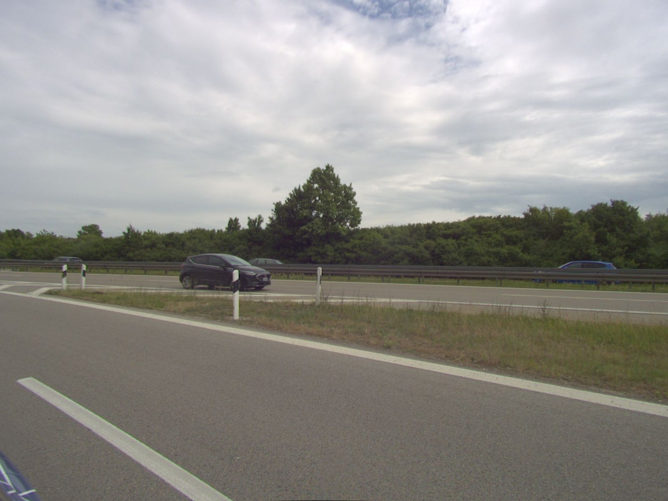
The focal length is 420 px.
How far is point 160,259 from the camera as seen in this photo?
54.0 meters

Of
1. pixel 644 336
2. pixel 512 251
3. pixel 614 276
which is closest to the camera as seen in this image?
pixel 644 336

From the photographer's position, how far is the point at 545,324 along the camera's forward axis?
8.49 metres

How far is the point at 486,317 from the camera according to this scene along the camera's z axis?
9.01 m

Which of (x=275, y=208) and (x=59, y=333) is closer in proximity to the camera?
(x=59, y=333)

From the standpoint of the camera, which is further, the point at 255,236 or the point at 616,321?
the point at 255,236

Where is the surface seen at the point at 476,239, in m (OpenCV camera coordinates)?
(13.63, -1.00, 40.15)

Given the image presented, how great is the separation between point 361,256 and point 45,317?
3485 centimetres

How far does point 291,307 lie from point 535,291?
11.9 m

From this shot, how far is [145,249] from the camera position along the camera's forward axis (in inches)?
2284

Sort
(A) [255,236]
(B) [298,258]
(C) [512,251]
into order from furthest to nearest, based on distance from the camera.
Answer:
1. (A) [255,236]
2. (B) [298,258]
3. (C) [512,251]

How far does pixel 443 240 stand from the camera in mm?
42407

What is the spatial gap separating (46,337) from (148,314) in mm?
2803

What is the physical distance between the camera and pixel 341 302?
499 inches

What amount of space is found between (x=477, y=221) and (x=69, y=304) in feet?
125

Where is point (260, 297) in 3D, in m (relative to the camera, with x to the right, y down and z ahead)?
(-2.52, 1.58, 14.23)

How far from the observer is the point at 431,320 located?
8938 millimetres

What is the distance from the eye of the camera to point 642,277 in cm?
1800

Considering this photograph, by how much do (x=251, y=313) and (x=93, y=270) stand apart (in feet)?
103

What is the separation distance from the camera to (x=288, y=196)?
47358 mm

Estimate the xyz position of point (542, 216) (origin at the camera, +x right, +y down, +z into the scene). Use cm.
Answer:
(1978, -311, 4019)

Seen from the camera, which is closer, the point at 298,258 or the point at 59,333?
the point at 59,333

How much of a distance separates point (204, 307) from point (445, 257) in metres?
30.7
